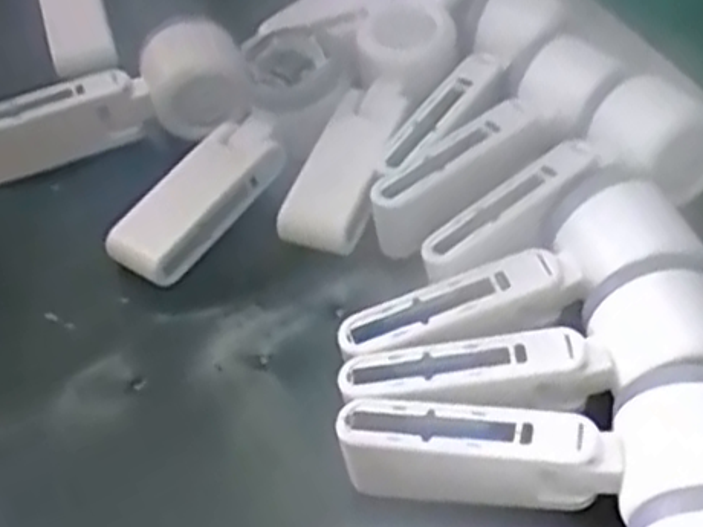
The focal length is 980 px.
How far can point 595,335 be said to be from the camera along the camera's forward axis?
408 millimetres

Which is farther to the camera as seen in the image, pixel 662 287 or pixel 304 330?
pixel 304 330

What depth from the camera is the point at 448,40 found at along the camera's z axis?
52.9 cm

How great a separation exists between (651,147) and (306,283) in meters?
0.180

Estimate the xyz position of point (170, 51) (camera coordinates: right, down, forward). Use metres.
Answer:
(-0.095, -0.112, 0.522)

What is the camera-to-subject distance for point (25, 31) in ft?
1.960

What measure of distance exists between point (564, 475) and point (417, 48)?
253 millimetres

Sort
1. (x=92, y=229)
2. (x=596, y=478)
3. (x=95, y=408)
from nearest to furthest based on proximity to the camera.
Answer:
(x=596, y=478) → (x=95, y=408) → (x=92, y=229)

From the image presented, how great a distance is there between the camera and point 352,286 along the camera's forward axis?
1.589 feet

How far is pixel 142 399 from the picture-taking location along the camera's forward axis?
452 millimetres

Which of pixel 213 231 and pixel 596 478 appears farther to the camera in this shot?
pixel 213 231

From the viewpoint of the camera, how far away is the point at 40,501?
0.459m

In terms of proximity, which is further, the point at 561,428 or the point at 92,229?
the point at 92,229

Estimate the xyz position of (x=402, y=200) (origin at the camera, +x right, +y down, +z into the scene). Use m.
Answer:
(0.024, -0.030, 0.467)

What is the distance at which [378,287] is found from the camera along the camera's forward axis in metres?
0.482

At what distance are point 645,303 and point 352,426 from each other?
132 mm

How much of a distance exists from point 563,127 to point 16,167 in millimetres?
302

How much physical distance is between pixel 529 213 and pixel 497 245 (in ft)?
0.072

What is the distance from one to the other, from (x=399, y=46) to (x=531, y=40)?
0.071m

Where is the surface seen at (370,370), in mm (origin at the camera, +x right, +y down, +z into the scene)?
(8, 44, 403)

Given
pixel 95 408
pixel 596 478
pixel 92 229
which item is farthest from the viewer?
pixel 92 229

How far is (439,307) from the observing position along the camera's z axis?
424 millimetres

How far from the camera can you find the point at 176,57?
522 mm
